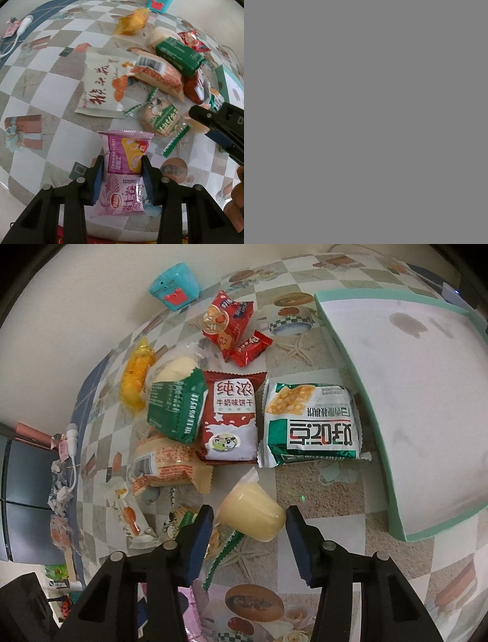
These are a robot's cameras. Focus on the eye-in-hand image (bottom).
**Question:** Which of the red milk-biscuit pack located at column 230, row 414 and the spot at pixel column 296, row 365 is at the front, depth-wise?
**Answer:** The red milk-biscuit pack located at column 230, row 414 is nearer.

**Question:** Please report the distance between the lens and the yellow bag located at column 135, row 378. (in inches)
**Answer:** Roughly 7.4 inches.

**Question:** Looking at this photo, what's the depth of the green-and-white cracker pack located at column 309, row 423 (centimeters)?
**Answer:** About 11.4 centimeters.

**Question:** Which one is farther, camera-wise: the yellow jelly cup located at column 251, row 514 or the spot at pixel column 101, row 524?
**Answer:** It would be the spot at pixel column 101, row 524.

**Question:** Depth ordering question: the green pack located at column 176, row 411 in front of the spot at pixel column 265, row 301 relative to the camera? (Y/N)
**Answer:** Y

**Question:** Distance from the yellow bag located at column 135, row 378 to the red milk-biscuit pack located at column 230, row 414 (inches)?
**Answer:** roughly 6.0 inches

